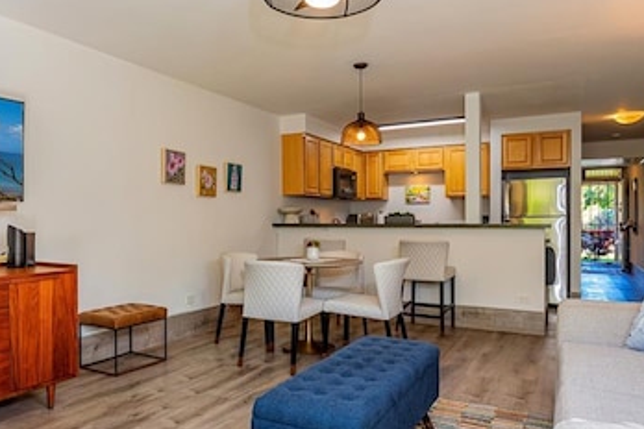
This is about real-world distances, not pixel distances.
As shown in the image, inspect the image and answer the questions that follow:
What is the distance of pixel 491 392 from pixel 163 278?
9.40ft

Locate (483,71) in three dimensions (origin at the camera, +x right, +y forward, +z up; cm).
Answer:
(140, 519, 128)

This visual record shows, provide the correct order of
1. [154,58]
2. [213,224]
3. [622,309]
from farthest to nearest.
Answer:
1. [213,224]
2. [154,58]
3. [622,309]

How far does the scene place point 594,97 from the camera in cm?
651

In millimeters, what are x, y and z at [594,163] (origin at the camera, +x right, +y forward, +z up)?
(5125, 11396, 943)

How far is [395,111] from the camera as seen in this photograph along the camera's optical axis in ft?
22.5

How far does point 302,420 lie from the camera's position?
191 cm

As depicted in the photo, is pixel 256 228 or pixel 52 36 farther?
pixel 256 228

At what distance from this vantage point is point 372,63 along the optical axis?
15.7 feet

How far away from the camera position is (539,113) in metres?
7.31

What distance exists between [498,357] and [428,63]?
8.36ft

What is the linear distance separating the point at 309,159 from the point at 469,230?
2115 mm

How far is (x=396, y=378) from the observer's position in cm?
234

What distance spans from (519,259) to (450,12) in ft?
10.0

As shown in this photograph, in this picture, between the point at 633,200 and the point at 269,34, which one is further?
the point at 633,200

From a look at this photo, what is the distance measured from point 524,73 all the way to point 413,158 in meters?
3.50

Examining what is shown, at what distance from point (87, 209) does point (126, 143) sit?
0.72 m

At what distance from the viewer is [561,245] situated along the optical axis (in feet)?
23.5

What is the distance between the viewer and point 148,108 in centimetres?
465

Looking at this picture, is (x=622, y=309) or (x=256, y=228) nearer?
(x=622, y=309)

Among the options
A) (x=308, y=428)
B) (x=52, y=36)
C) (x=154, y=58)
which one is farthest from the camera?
(x=154, y=58)

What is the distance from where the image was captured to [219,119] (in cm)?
568

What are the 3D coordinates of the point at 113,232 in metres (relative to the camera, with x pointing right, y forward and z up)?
(-1.74, 4.22, -0.15)
